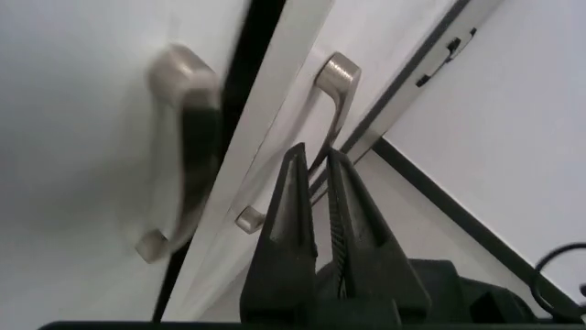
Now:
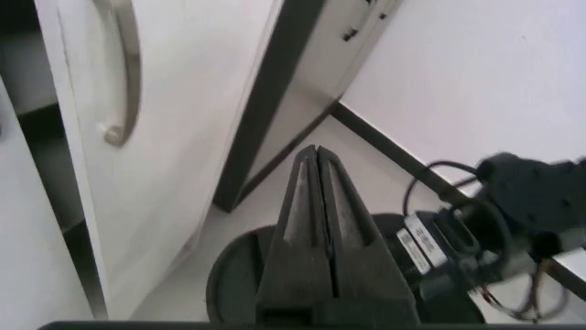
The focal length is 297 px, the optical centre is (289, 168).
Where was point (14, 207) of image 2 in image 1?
[117, 290]
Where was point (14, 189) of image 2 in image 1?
[122, 272]
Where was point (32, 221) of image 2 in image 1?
[128, 298]
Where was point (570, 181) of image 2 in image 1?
out of view
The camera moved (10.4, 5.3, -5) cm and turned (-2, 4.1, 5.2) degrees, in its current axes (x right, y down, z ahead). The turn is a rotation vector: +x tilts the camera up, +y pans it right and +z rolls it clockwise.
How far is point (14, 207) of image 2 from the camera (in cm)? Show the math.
Match in image 1: (117, 290)
Lens distortion: small
With the camera's turn undone = (117, 290) rotated by (2, -4.1, -5.2) degrees = (102, 300)
Shift in y = 300 - 207 = 93 px
Pixels from centre = 300 - 168 = 132 px
Depth = (focal length * move down - pixels from centre * move ahead) / shift = (297 * 5.3 - 132 * (-5)) / 93 = (1574.1 - (-660)) / 93 = 2234.1 / 93 = 24.0 cm
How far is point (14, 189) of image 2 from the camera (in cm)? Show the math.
Match in image 1: (122, 272)
Lens distortion: small
With the camera's turn undone = (122, 272) rotated by (2, -4.1, -5.2) degrees = (105, 281)
Shift in y = 281 - 189 = 92 px
Pixels from centre = 281 - 168 = 113 px
Depth = (focal length * move down - pixels from centre * move ahead) / shift = (297 * 5.3 - 113 * (-5)) / 92 = (1574.1 - (-565)) / 92 = 2139.1 / 92 = 23.3 cm
